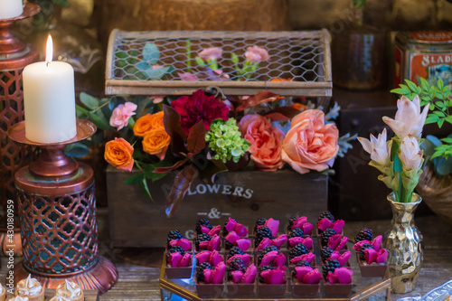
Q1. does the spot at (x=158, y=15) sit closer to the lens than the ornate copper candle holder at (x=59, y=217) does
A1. no

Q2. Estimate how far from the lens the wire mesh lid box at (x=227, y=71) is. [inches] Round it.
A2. 61 in

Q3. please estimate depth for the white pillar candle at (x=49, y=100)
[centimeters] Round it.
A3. 129 cm

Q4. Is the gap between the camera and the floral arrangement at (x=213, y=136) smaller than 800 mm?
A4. no

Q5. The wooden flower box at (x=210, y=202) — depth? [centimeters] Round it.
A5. 142 cm

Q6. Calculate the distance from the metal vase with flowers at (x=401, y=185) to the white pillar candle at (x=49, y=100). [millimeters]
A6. 452 mm

